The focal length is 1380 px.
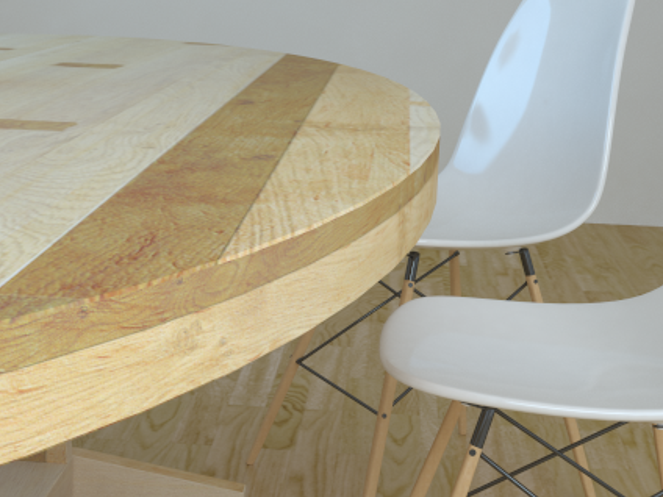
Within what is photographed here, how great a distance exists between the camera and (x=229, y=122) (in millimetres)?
1331

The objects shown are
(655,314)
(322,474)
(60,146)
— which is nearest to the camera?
(60,146)

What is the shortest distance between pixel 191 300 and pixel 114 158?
0.38 m

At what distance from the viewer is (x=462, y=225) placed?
2.33m

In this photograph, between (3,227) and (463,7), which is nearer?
(3,227)

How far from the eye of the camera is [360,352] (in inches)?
124

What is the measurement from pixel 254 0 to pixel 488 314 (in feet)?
10.5

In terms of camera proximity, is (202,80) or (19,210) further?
(202,80)

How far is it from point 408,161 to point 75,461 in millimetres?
1233

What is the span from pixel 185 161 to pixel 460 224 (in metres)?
1.30

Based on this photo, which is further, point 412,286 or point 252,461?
point 252,461

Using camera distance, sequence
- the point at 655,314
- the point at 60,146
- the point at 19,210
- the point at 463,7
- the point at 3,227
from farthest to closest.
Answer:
the point at 463,7 → the point at 655,314 → the point at 60,146 → the point at 19,210 → the point at 3,227

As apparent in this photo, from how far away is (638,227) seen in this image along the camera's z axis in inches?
188

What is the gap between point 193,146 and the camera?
1.17 m

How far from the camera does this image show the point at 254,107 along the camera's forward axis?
1.47 metres

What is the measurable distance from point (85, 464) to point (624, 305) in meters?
0.93

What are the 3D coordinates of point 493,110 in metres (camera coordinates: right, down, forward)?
(0.29, -0.25, 2.46)

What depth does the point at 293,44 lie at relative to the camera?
15.5 ft

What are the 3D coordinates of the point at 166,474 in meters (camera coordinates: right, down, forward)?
(-0.26, 0.36, 2.20)

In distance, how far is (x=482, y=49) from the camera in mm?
4700

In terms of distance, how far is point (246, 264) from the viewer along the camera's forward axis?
77 centimetres

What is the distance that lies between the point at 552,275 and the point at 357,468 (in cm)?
167

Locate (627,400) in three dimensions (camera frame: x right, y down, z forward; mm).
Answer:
(298, 153, 1406)
